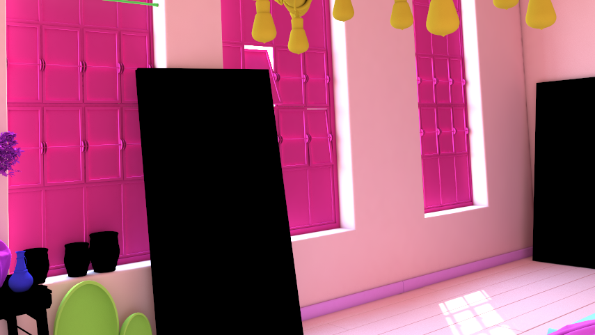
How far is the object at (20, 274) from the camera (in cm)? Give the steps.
Edges: (16, 251), (28, 290)
Real size ≈ 23.0 cm
Apparent size = sqrt((28 - 16)^2 + (290 - 251)^2) = 41 px
Focal length ≈ 620 px
Distance from the camera = focal length * real size / apparent size = 620 * 23.0 / 41 = 347.8 cm
